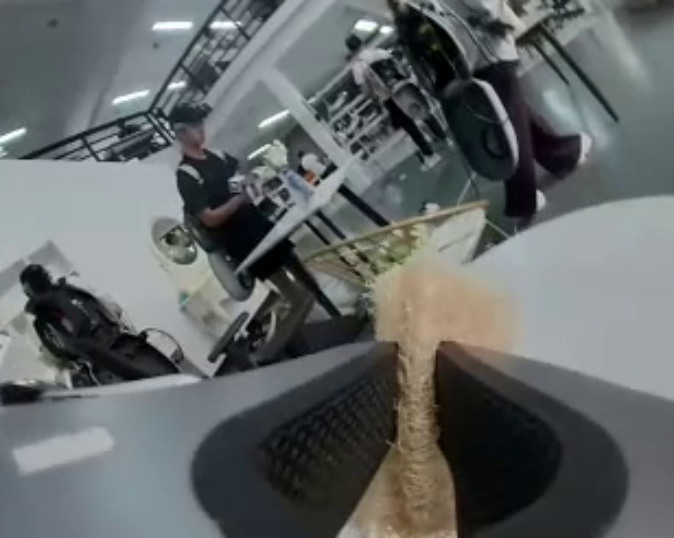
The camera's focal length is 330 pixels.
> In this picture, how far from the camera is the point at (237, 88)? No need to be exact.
Approx. 15 feet
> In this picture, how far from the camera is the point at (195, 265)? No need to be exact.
Approx. 12 feet
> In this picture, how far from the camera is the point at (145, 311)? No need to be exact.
Approx. 9 feet
